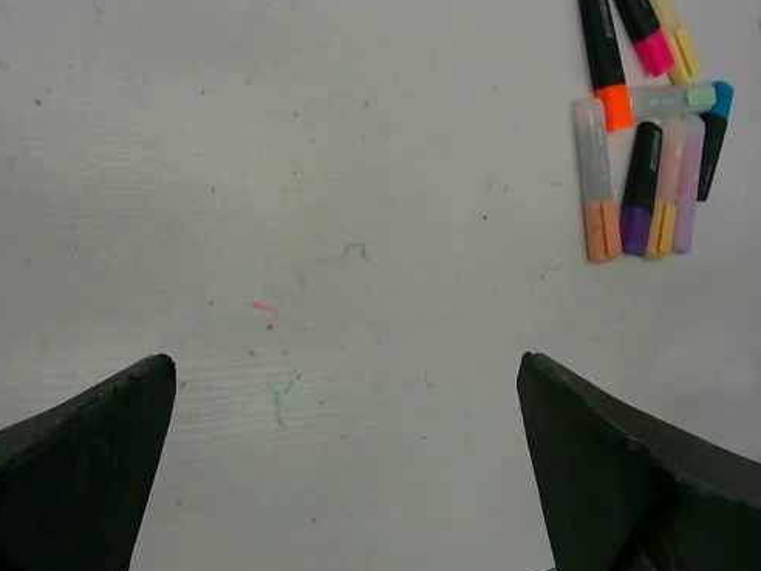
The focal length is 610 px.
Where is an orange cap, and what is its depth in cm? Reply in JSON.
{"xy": [616, 99], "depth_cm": 43.8}
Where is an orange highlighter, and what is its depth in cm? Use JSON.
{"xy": [602, 235], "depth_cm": 43.4}
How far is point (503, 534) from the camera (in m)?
0.401
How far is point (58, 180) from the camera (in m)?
0.255
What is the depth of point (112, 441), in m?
0.110
